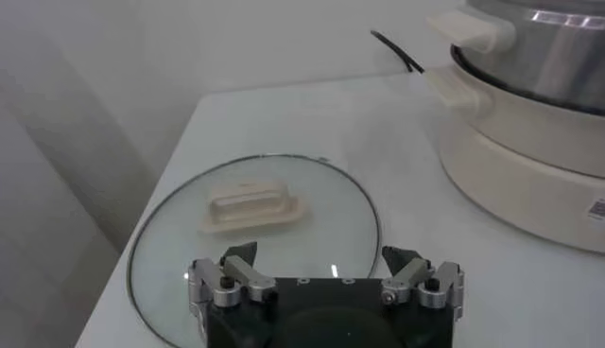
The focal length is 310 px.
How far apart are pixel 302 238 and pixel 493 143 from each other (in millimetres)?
229

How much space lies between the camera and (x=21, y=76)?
24.23 inches

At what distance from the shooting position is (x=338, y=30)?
24.17 inches

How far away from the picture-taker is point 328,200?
0.397 meters

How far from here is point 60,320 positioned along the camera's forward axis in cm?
57.4

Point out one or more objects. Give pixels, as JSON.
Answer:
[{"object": "glass lid", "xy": [255, 228]}]

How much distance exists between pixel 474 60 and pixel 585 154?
13.3 centimetres

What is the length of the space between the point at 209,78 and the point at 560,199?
2.020ft

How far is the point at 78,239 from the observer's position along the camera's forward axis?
0.647 meters

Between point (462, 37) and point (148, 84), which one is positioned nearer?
point (462, 37)

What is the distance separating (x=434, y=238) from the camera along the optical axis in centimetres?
34.5

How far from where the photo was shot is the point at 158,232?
37.4 centimetres

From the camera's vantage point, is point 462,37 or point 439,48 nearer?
point 462,37

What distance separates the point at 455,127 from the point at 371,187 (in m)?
0.127

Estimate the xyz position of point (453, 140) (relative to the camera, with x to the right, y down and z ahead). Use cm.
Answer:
(18.9, -4.4, 39.3)

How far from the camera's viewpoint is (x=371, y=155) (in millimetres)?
471

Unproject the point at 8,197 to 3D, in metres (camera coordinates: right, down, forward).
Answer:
(-0.492, 0.036, 0.513)

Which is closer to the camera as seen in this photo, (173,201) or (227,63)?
(173,201)
